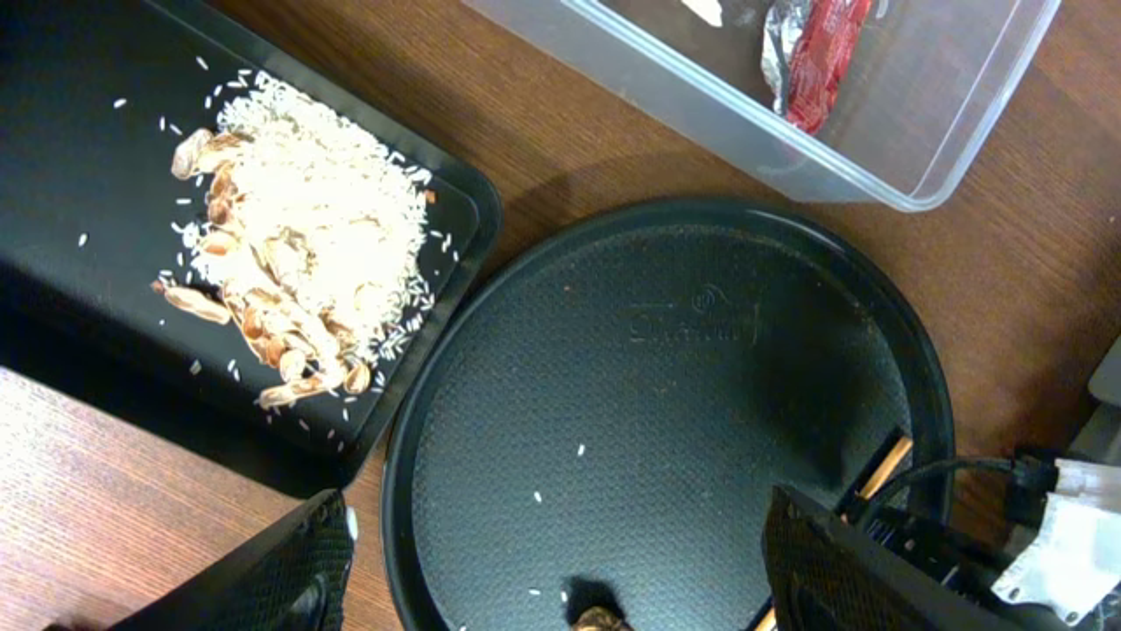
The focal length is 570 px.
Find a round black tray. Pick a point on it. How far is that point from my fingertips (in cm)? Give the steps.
Where the fingertips would meet: at (555, 518), depth ≈ 9.5 cm
Round black tray: at (687, 361), depth ≈ 34.9 cm
Ahead = object depth − fingertip depth = 34.9 − 9.5 = 25.4 cm
Right of the fingertips ≈ 7.8 cm
Down from the fingertips ≈ -0.6 cm
Straight-line distance = √(ahead² + right² + down²) = √(25.4² + 7.8² + (-0.6)²) = 26.6 cm
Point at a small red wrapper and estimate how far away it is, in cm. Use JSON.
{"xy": [827, 46], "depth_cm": 31.5}
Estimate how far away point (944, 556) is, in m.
0.267
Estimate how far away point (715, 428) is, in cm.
35.7
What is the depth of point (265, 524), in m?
0.319
